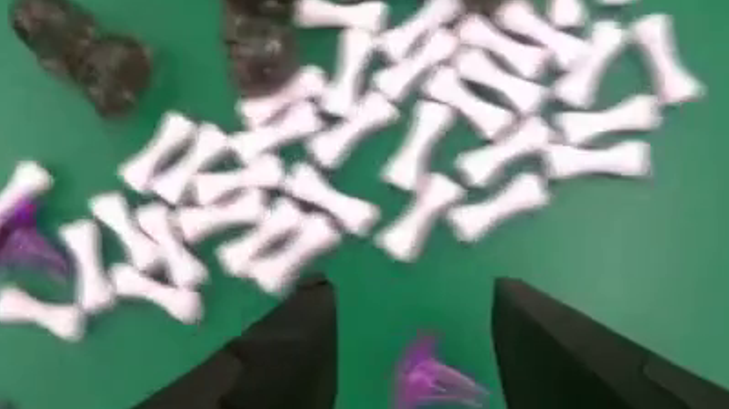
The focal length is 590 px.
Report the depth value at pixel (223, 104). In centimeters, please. About 16.7 cm
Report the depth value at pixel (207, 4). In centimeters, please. About 17.3 cm
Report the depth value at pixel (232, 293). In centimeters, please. About 15.9 cm
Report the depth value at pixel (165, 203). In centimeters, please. About 16.3 cm
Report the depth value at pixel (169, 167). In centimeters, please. About 16.6 cm
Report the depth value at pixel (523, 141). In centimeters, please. About 15.6 cm
